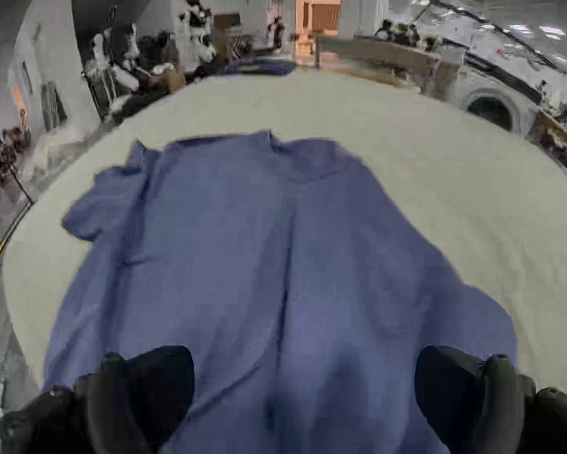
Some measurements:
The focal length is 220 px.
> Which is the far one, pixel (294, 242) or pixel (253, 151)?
Pixel (253, 151)
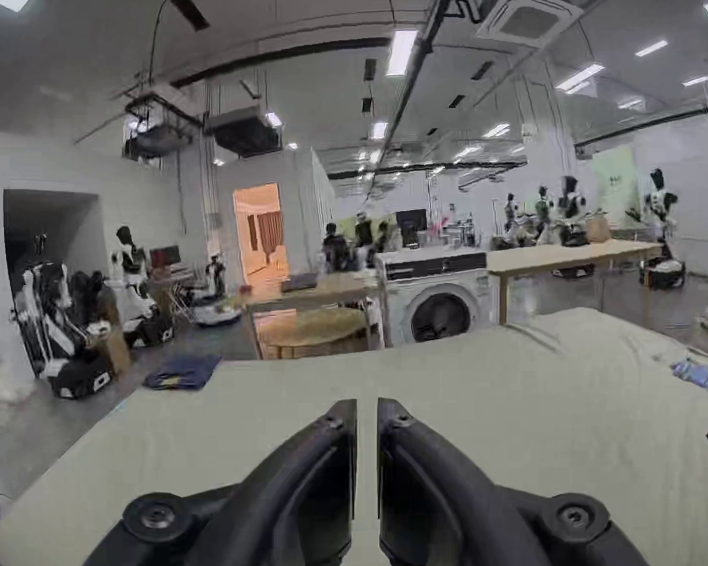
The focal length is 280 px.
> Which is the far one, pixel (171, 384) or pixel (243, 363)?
Pixel (243, 363)
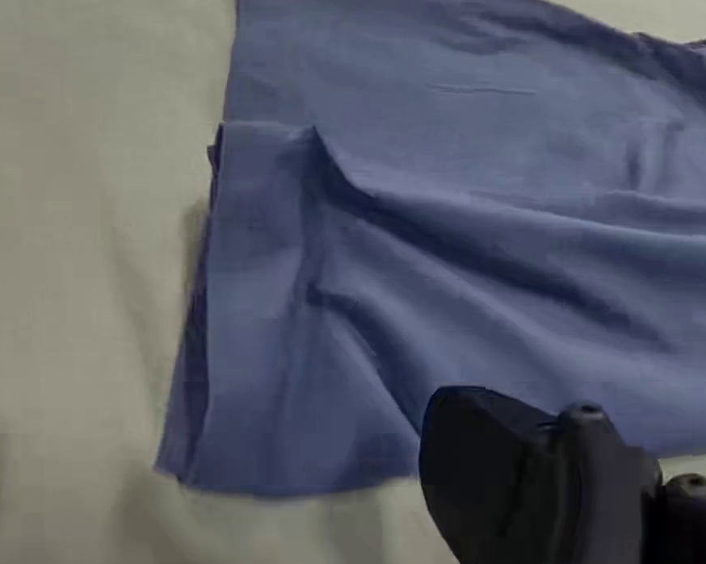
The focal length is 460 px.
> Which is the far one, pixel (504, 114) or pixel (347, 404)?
Pixel (504, 114)
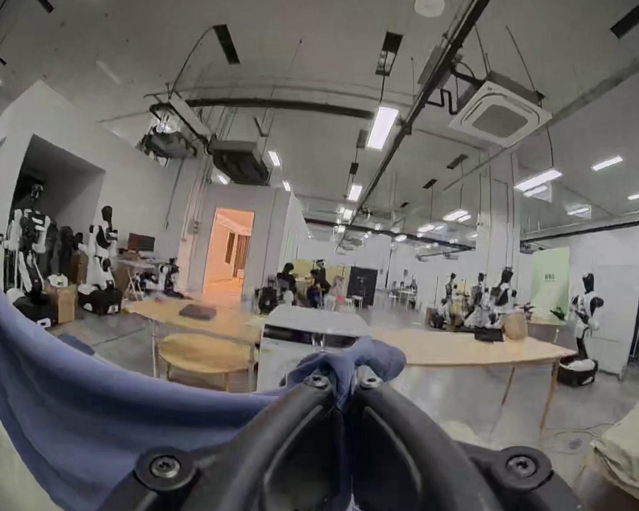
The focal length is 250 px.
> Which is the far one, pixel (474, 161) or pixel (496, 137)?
Pixel (474, 161)
